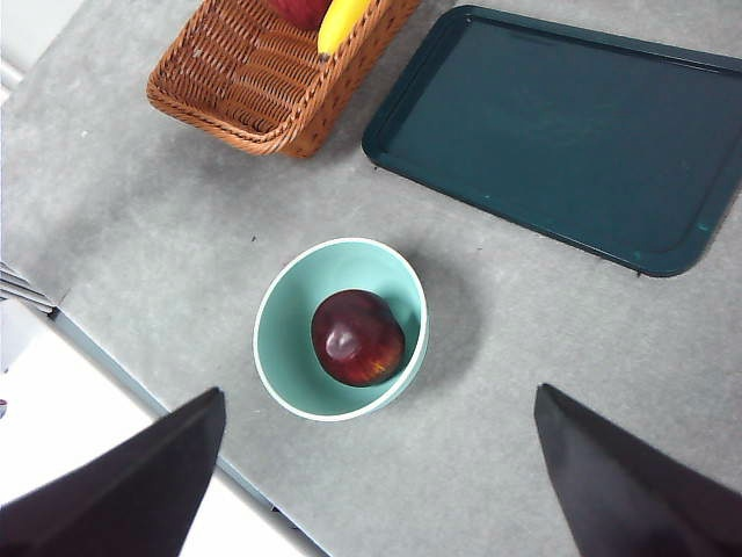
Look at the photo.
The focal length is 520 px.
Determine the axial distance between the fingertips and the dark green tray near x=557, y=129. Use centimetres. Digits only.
29
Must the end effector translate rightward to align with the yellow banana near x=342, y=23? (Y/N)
N
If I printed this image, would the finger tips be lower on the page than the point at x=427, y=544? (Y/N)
N
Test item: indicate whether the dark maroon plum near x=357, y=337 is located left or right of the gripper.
left
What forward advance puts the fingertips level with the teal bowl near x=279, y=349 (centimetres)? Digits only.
21
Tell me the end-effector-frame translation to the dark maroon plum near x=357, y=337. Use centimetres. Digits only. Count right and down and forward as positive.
[-1, 8, 18]
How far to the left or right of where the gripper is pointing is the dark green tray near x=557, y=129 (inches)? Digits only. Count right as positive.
5
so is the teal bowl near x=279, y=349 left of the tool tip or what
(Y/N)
Y
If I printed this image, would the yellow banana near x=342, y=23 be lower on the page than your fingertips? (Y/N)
N
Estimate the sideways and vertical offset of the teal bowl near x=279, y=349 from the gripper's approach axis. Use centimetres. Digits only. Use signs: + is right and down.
[-7, 10]
